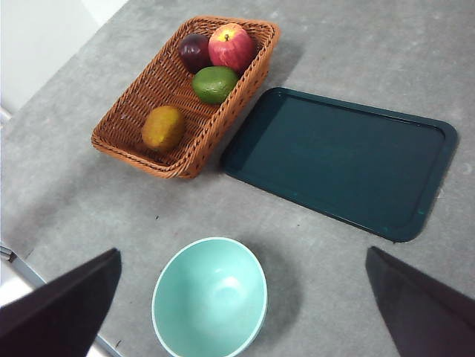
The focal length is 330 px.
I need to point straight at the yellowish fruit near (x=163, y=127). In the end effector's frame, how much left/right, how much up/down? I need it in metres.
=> left: 0.114 metres, down: 0.034 metres
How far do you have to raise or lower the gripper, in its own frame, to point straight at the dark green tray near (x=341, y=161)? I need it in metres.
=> down: 0.060 metres
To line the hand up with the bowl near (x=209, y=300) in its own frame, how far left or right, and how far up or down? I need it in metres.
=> left: 0.038 metres, down: 0.192 metres
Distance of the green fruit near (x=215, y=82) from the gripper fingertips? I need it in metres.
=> 0.400 metres
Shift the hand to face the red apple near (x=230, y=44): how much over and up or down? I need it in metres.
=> left: 0.019 metres, up: 0.075 metres
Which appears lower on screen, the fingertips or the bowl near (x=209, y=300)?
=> the bowl near (x=209, y=300)
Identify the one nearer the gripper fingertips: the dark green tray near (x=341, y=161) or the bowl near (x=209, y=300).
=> the bowl
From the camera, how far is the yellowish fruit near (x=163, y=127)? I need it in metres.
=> 0.477 metres
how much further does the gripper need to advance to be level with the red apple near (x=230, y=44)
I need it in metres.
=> 0.422 metres
